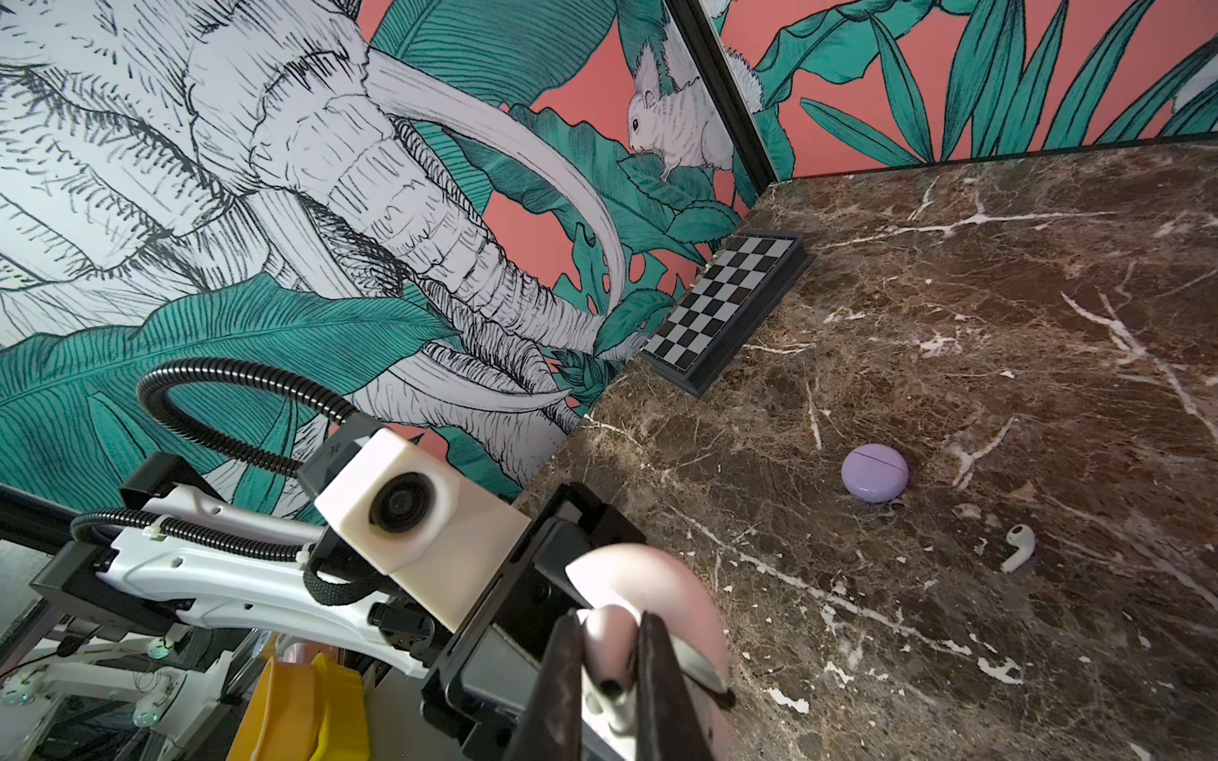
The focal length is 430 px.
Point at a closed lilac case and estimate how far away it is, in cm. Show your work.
Location: (874, 473)
Opposite edges: (875, 444), (875, 503)
Apparent size = 503 - 444 = 59 px
Actual size ≈ 4.9 cm
Depth = focal length * actual size / apparent size = 430 * 4.9 / 59 = 35.7 cm
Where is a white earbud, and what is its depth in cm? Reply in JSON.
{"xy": [609, 642], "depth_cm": 8.0}
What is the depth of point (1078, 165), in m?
0.423
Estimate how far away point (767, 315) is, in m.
0.584
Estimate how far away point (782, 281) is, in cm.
58.1
